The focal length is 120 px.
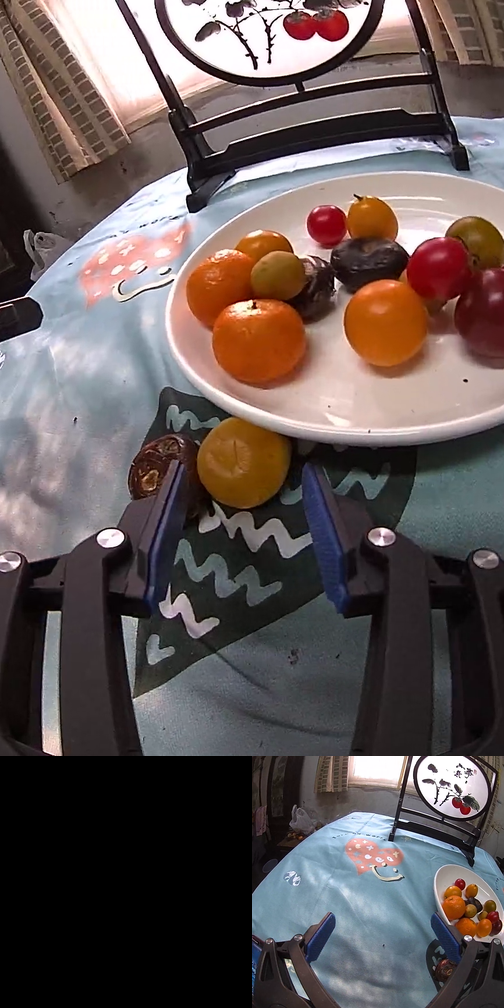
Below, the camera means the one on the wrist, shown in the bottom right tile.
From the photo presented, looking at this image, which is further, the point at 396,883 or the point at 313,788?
the point at 313,788

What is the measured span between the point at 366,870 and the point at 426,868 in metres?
0.16

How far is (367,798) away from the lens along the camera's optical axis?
871mm

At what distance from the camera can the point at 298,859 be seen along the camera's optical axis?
249 millimetres

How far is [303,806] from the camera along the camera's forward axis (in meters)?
0.99

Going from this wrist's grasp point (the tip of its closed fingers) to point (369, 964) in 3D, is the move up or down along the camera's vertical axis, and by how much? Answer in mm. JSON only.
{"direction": "down", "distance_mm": 86}

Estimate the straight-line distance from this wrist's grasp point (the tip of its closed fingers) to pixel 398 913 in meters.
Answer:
0.08

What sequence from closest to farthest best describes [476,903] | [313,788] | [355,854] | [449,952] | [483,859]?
[449,952] < [476,903] < [355,854] < [483,859] < [313,788]

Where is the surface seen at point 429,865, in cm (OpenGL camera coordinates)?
(14.2, 4.5, -31.0)

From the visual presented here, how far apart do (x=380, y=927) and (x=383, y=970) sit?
7.0cm

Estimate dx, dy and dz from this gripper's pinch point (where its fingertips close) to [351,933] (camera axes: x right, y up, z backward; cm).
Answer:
(-4.6, -4.7, -3.7)

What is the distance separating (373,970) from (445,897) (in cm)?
18.9

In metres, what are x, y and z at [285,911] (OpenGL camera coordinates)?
(-0.169, -0.056, -0.164)

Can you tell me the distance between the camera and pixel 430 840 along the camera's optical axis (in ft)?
1.46

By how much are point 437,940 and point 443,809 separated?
1.394ft

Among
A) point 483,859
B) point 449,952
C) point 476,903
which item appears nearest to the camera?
point 449,952

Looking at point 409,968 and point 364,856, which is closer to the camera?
point 409,968

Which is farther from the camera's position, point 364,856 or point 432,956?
point 364,856

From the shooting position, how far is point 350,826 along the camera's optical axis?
0.41 meters

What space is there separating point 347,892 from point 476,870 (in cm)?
46.5

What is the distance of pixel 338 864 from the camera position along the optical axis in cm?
26.0

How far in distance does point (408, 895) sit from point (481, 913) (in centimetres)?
18.8

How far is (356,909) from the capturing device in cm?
19.7

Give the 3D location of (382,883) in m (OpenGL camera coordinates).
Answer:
(0.010, -0.002, -0.243)

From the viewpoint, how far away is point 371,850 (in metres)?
0.31

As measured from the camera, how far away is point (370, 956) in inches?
5.78

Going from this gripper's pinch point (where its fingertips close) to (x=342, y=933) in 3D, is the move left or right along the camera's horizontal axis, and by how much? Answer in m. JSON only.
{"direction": "left", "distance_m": 0.060}
